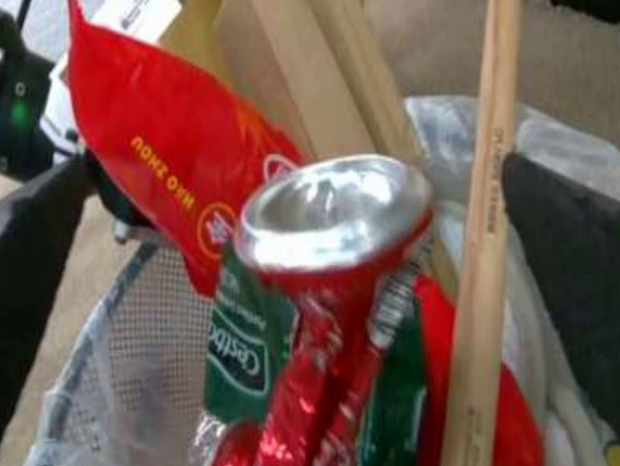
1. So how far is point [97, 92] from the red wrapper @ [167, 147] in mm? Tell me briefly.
Estimated: 32 mm.
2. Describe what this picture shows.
A crushed red and silver can sits among red and green wrappers, brown cardboard and a wooden stick in a mesh bin with a clear plastic liner.
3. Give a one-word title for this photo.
Trash
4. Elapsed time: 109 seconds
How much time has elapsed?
109 seconds
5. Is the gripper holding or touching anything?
The dark fingers at the left and right edges are spread apart and don't appear to be holding anything.
